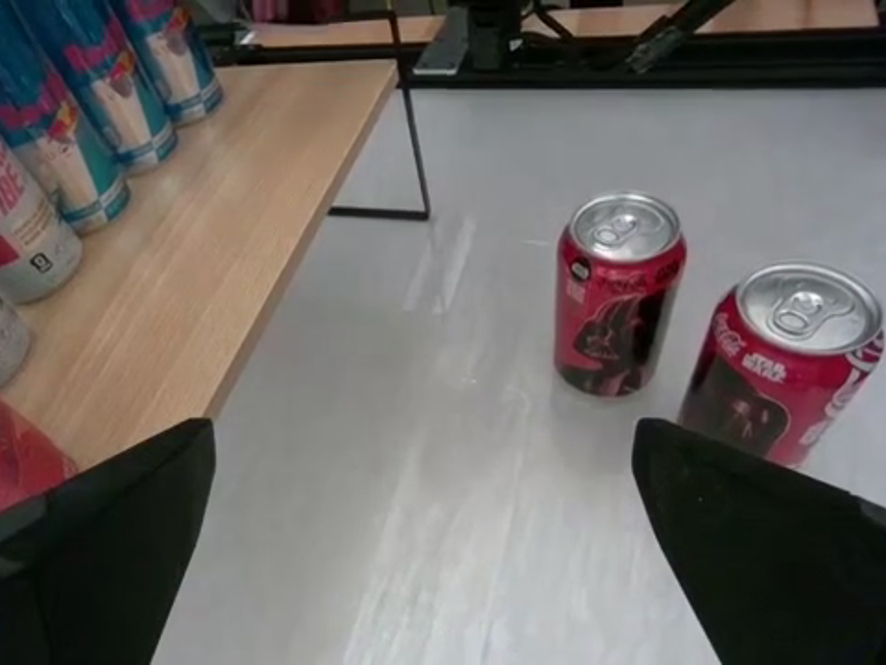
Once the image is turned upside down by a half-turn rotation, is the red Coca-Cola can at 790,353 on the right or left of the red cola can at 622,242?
left
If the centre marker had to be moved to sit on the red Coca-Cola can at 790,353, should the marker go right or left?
right
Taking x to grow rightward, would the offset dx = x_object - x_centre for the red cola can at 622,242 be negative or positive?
positive
